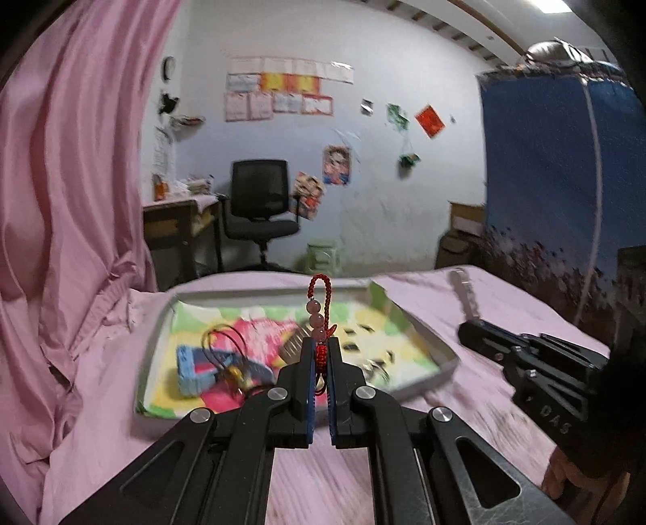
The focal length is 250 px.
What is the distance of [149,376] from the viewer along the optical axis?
0.20 m

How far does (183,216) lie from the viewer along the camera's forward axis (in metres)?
0.83

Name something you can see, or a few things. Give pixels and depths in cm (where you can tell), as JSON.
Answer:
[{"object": "hanging pink curtain", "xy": [73, 202]}, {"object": "blue woven band", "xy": [190, 371]}, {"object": "colourful printed liner", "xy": [409, 355], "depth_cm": 30.9}]

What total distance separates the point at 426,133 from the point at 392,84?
636 mm

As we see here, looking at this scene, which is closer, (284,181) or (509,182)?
(509,182)

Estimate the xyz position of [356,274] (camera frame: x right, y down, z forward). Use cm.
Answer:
(36.8, -6.5, 245.1)

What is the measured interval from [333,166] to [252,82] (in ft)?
3.56

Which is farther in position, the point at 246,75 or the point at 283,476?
the point at 246,75

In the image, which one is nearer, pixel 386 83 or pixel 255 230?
pixel 255 230

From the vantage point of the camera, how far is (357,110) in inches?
74.36

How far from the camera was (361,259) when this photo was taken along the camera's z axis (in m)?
2.41

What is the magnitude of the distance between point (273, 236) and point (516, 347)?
1.54 m

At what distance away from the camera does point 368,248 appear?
239.1 cm

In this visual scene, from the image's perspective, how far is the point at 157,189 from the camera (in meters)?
1.22

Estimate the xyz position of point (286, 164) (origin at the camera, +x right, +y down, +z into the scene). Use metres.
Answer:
(-0.252, -0.913, 1.785)

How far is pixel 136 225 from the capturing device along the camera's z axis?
71.5 cm

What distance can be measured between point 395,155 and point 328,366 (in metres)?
2.51

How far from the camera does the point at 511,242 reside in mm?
1041
